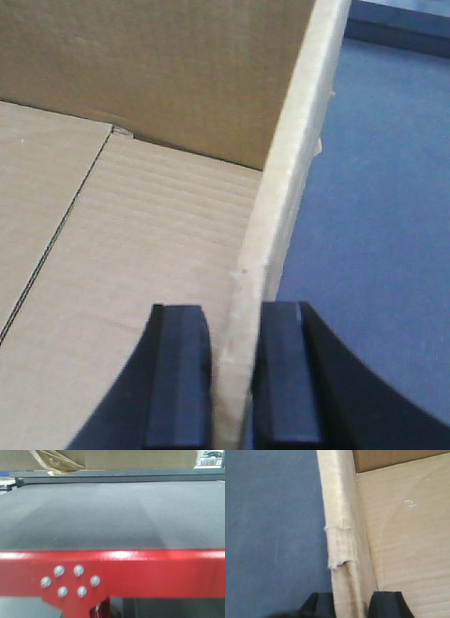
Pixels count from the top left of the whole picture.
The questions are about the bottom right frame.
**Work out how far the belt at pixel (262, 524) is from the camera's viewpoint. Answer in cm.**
57.9 centimeters or so.

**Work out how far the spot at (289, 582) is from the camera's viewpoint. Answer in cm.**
50.4 centimeters or so.

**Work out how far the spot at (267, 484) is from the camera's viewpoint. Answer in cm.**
64.6 centimeters or so.

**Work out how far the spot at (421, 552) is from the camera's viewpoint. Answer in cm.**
26.2 centimeters or so.

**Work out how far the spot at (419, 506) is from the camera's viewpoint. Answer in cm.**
30.7 centimeters or so.

